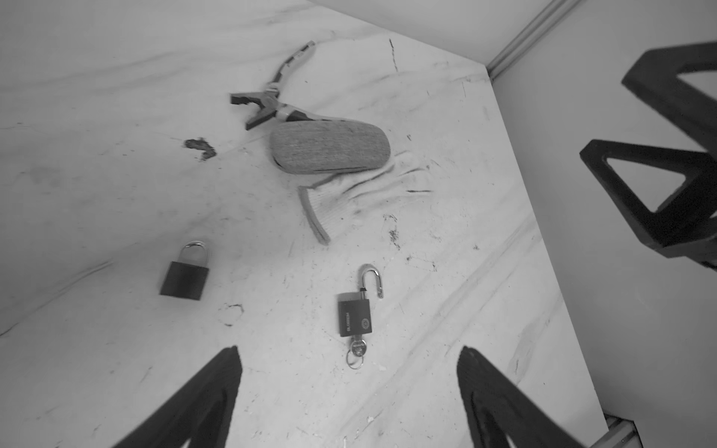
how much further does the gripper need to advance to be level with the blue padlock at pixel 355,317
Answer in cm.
Around 14 centimeters to go.
